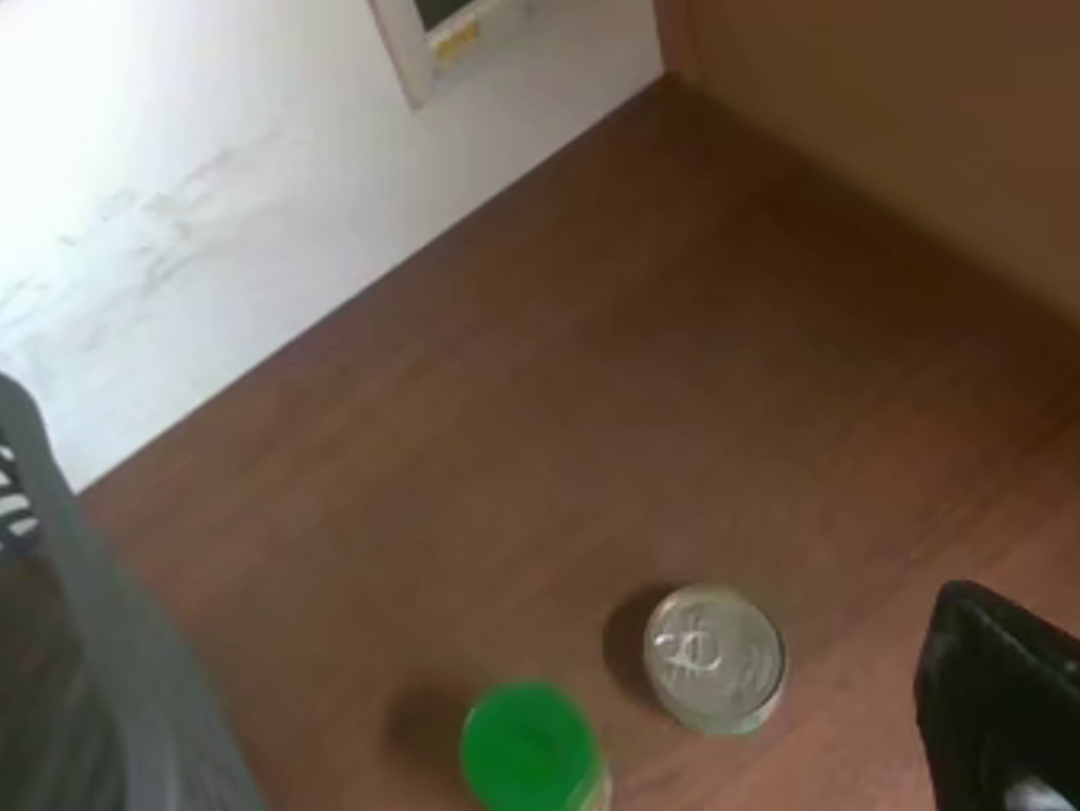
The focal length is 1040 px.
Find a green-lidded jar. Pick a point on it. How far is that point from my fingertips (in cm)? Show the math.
Where the fingertips would meet: pixel (385, 637), depth ≈ 9.5 cm
Green-lidded jar: pixel (536, 774), depth ≈ 50.9 cm
Ahead = object depth − fingertip depth = 50.9 − 9.5 = 41.4 cm
Right of the fingertips ≈ 7.3 cm
Down from the fingertips ≈ 22.0 cm
Distance = √(ahead² + right² + down²) = √(41.4² + 7.3² + 22.0²) = 47.4 cm
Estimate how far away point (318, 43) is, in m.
0.69
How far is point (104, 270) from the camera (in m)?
0.70
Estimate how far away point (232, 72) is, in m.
0.66
